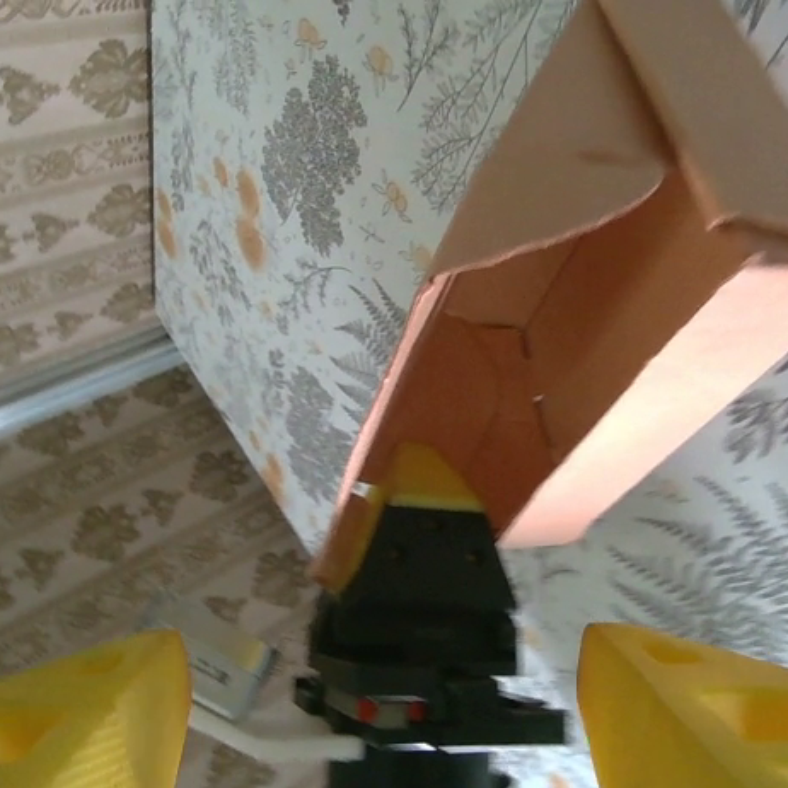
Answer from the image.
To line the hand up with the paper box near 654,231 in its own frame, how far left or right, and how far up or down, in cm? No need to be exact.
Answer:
right by 7 cm, up by 4 cm
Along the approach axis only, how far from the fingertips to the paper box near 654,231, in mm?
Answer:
about 101 mm
